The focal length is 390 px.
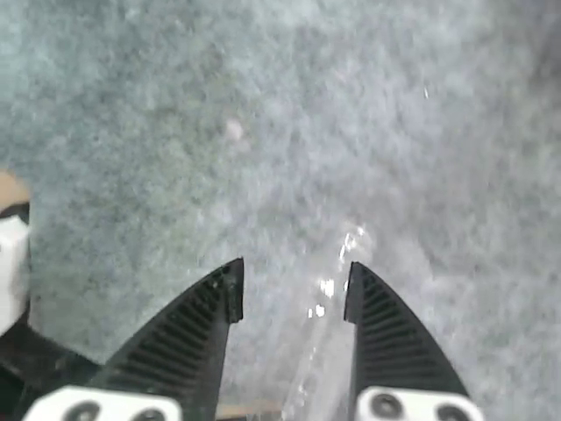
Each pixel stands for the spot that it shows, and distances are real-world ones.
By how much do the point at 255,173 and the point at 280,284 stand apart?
5.7cm

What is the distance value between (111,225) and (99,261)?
2.0cm

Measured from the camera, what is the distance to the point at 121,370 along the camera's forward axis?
83 millimetres

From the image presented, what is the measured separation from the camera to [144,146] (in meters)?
0.166

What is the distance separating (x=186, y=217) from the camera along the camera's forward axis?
178mm

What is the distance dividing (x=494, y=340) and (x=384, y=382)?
15.0 cm

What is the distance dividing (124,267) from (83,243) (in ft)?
0.068

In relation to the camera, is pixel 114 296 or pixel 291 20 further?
pixel 114 296

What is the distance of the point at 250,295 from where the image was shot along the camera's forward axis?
193 millimetres

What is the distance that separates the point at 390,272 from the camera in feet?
0.617

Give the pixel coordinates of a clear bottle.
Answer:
[327,350]

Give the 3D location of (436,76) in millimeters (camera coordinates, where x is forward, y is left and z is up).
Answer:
(157, -58, 53)

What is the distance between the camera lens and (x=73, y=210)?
176 millimetres

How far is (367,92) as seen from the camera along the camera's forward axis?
15.8 cm

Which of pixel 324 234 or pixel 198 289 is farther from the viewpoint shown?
pixel 324 234

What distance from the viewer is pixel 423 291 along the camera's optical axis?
19.2 cm

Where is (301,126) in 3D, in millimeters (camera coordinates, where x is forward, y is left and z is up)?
(163, -5, 35)

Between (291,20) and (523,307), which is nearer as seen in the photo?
(291,20)
